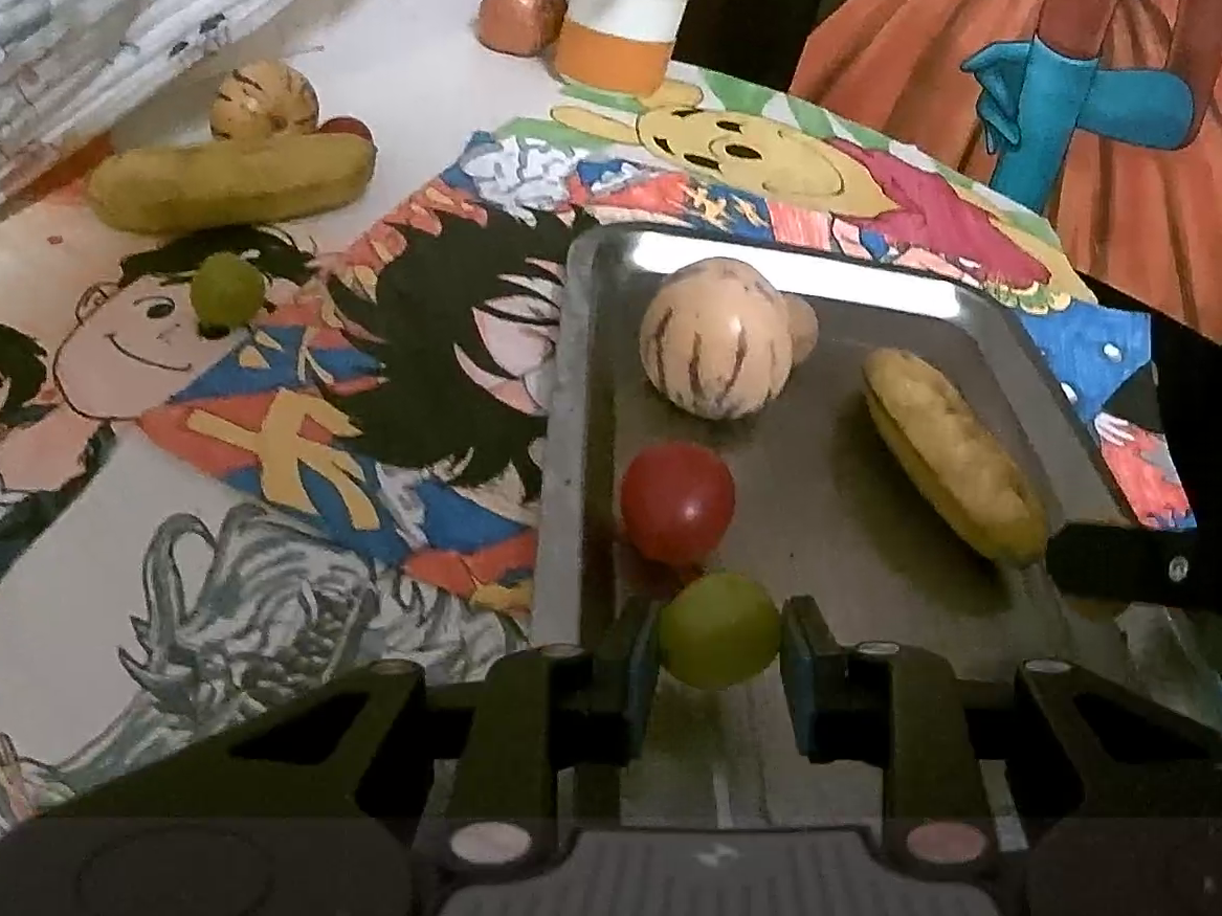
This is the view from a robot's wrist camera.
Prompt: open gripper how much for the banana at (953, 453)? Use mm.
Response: 29 mm

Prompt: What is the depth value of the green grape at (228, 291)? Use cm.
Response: 20.7 cm

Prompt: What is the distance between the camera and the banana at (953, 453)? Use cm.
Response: 22.8 cm

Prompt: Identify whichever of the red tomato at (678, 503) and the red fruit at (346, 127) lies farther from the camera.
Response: The red fruit

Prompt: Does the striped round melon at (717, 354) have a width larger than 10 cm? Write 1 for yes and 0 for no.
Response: 0

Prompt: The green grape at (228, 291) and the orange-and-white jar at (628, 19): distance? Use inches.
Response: 13.2 in

